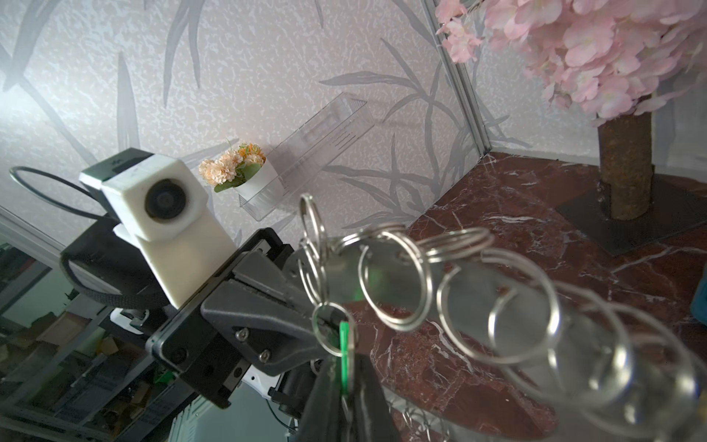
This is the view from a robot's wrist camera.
What depth does the camera see the surface at (x=479, y=421) at, in cm? A rough figure will do. 37 centimetres
Depth reading at the surface at (x=431, y=359), in cm? A rough figure will do. 47 centimetres
Which is closer: the surface at (x=258, y=254), the surface at (x=99, y=30)? the surface at (x=258, y=254)
The surface at (x=535, y=130) or the surface at (x=158, y=359): which one is farther away from the camera? the surface at (x=535, y=130)
Please report the distance between the lens and the surface at (x=311, y=305). Give it in cm. A rough figure will do. 12 centimetres
Give an estimate of the distance between the surface at (x=258, y=254) and the surface at (x=535, y=130). Give it in cm. A rough figure will do. 76 centimetres
If you stretched a string from the surface at (x=158, y=359) straight to the surface at (x=431, y=359), how long would it be, in cm? A rough figure will do. 46 centimetres
